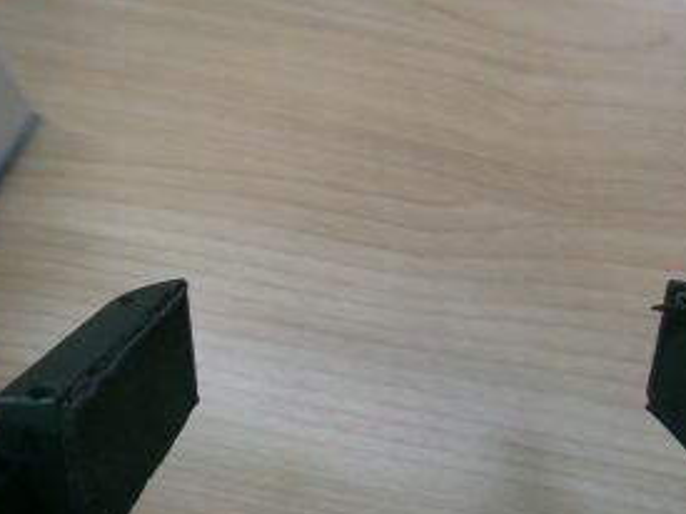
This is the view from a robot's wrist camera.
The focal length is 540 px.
> From where this photo was taken, how far away is pixel (233, 250)?
Options: 291 mm | 165 mm
165 mm
> If I'm looking through this camera, how far away is pixel (647, 121)?
Options: 180 mm | 107 mm | 64 mm | 304 mm
180 mm
> Depth estimate for pixel (672, 492), please.
Options: 217 mm | 123 mm
123 mm
> If I'm looking through this camera, how far away is pixel (447, 405)?
Options: 137 mm | 68 mm | 34 mm | 17 mm
137 mm
> Please report the distance between the lens and pixel (13, 370).
Options: 55 mm | 91 mm | 151 mm | 248 mm
151 mm
